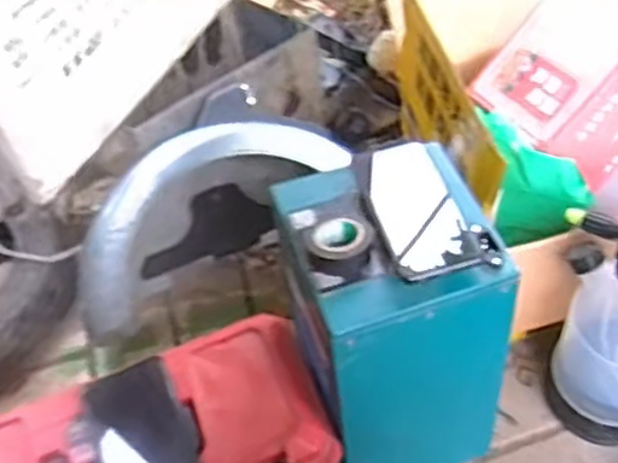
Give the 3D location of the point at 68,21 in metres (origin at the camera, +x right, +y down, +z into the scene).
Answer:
(-0.202, -0.181, 0.708)

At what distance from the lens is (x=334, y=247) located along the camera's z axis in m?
0.634

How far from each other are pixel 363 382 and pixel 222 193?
45.4cm

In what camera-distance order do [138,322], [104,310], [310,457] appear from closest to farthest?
1. [310,457]
2. [104,310]
3. [138,322]

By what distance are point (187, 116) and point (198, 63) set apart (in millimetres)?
268

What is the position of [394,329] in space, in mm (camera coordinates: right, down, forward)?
(71, 81, 639)

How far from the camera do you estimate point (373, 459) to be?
80.9 cm

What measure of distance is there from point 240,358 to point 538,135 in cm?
39.5

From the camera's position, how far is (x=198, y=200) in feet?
3.476

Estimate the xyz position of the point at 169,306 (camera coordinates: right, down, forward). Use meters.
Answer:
(-0.175, 0.097, 1.053)

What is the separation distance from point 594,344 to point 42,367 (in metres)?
0.667

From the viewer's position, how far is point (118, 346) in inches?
40.23

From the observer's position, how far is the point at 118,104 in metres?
0.796

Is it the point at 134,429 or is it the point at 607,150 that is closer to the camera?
the point at 134,429

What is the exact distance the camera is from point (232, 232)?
1.083 metres

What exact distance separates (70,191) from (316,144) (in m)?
0.405

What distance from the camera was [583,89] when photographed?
819 mm

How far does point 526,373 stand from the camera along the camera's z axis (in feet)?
3.008

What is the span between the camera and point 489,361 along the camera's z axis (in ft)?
2.393

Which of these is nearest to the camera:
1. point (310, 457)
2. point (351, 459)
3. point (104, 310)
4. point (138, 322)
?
point (310, 457)

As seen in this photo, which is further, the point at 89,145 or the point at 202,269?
the point at 202,269

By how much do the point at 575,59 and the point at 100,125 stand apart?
0.505 m

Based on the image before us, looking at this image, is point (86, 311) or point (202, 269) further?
point (202, 269)
